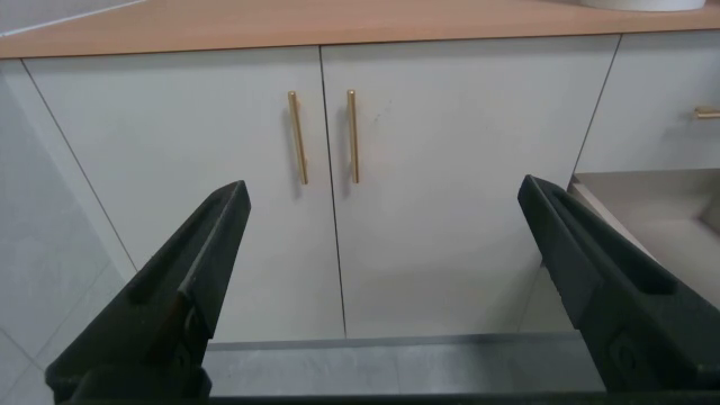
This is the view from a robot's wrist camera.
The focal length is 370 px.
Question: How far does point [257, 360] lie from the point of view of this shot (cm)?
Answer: 94.0cm

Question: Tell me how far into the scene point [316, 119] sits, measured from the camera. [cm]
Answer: 54.0cm

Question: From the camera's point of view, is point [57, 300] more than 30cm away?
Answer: Yes

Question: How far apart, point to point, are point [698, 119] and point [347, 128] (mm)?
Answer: 536mm

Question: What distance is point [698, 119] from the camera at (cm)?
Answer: 55.2cm

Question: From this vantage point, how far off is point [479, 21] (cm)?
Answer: 48.1cm

